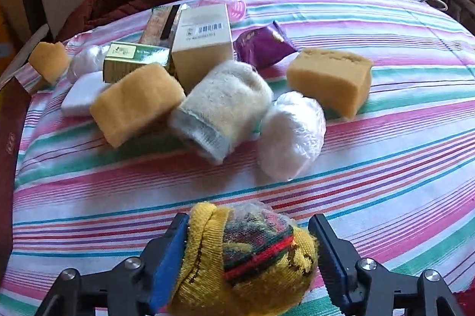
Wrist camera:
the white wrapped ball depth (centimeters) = 14.1
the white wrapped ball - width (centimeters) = 4.2
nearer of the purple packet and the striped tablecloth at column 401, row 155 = striped tablecloth
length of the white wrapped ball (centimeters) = 6.2
